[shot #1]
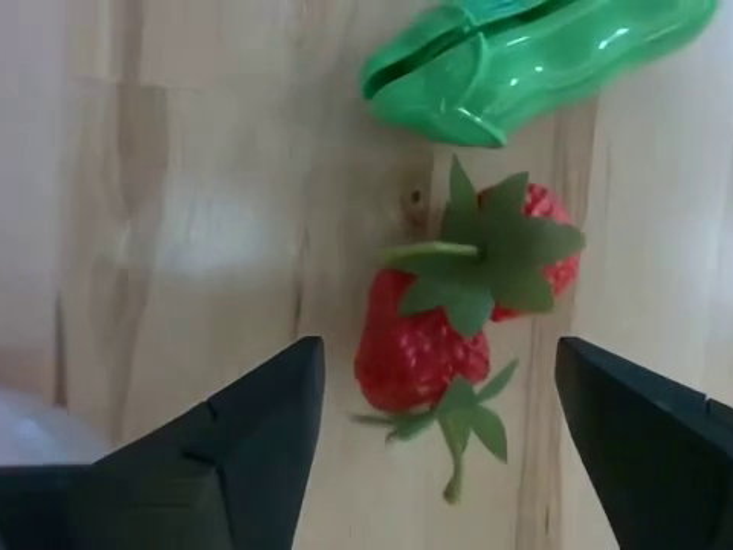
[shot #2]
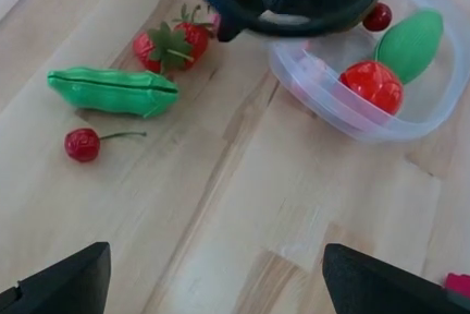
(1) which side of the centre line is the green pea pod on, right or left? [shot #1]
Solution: Right.
